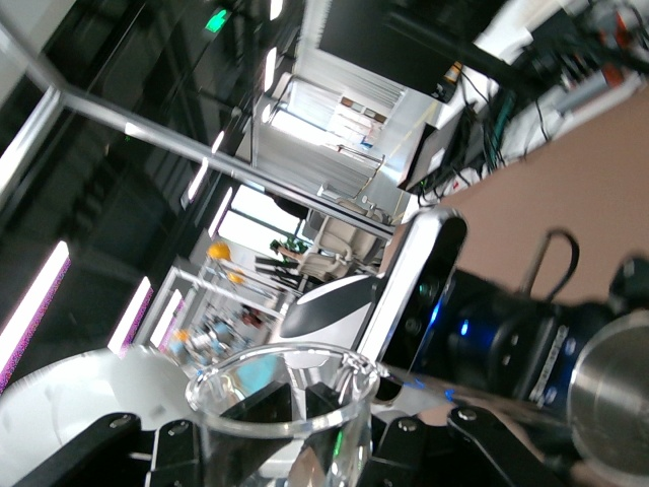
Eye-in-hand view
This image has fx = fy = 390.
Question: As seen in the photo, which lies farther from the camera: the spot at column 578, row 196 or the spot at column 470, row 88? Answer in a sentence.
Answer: Between the spot at column 578, row 196 and the spot at column 470, row 88, the more distant from the lens is the spot at column 470, row 88.

